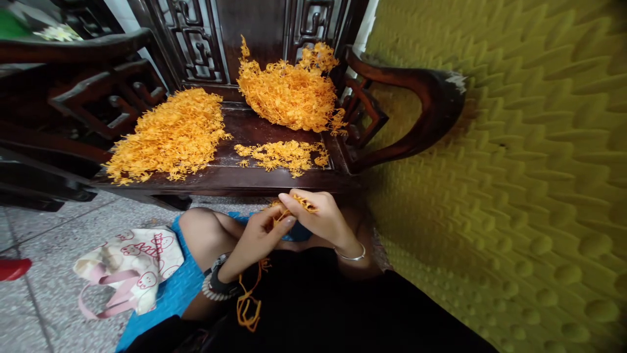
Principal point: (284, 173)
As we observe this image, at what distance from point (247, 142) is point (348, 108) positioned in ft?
1.018

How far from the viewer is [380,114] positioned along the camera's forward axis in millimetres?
303

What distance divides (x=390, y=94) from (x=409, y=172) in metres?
0.258

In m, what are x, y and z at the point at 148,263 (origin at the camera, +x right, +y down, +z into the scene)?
(-0.373, 0.327, 0.424)

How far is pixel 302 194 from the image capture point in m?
0.208

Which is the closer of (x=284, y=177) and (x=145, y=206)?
(x=284, y=177)

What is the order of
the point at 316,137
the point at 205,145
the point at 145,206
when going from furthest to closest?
the point at 145,206, the point at 316,137, the point at 205,145

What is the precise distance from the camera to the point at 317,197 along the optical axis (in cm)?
20.2

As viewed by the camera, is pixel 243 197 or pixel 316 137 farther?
pixel 243 197

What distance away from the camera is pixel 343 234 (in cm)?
20.2

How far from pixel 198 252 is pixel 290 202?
43.0 cm

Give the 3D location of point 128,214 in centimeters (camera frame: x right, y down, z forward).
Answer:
(-61.4, 21.3, 60.7)

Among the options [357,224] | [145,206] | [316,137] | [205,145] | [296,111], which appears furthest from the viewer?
[145,206]

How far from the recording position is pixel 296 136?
0.492 meters

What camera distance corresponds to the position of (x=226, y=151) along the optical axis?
0.430m

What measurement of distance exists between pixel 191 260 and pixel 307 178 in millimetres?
528

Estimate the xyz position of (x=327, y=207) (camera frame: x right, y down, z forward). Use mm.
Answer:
(54, 57, 197)

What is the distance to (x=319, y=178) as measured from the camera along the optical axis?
1.256 ft

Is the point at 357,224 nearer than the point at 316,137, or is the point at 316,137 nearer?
the point at 316,137

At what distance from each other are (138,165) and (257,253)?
347mm

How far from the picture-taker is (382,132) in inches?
17.09

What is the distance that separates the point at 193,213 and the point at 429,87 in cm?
67.4

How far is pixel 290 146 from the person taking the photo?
1.351 ft
